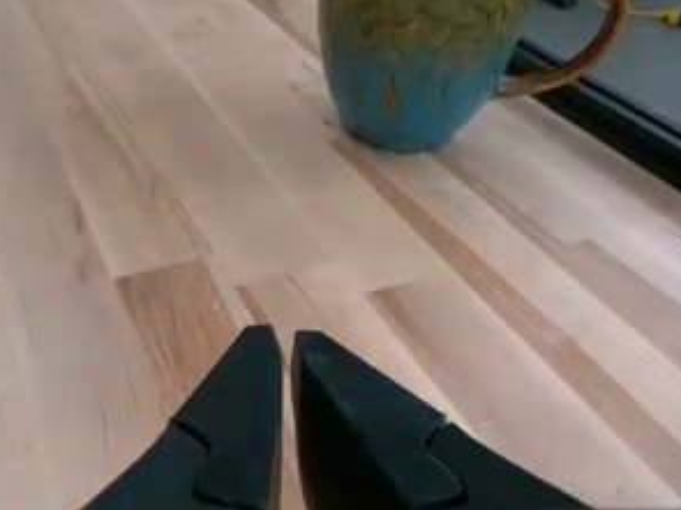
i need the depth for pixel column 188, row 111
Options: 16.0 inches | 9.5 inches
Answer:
16.0 inches
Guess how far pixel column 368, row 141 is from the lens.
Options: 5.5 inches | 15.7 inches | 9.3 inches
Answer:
15.7 inches
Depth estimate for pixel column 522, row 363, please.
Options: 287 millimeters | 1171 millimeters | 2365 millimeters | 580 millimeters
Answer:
287 millimeters
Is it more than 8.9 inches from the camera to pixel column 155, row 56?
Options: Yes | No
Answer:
Yes
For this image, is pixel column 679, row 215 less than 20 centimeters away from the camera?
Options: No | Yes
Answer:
No
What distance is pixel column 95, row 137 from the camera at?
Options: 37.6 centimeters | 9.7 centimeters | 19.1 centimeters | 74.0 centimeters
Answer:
37.6 centimeters
